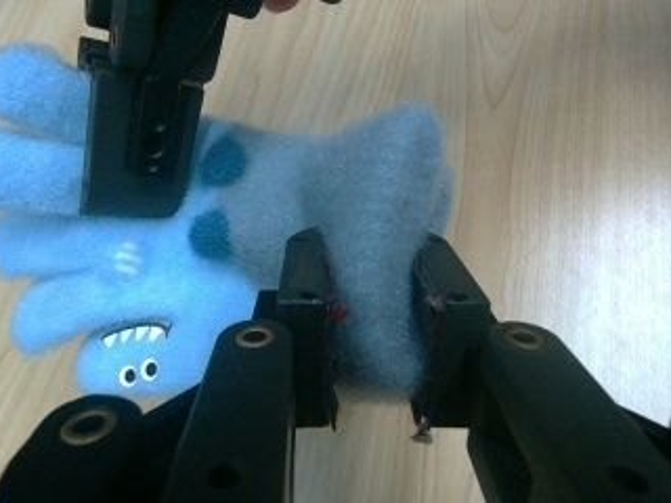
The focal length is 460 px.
Q: The fuzzy light-blue monster-face glove near <193, 239> is how far from the camera?
A: Approximately 4.2in
Q: Point <535, 319> is how far from the camera?
A: Approximately 6.9in
Q: Point <326, 110> is how far from the camera?
A: Approximately 9.2in
Q: Point <592, 302> is how far from the camera?
A: Approximately 6.8in
Q: Point <531, 118> is how far from the camera?
A: Approximately 8.1in
Q: Point <252, 480> is how far from the camera?
A: Approximately 1.8in
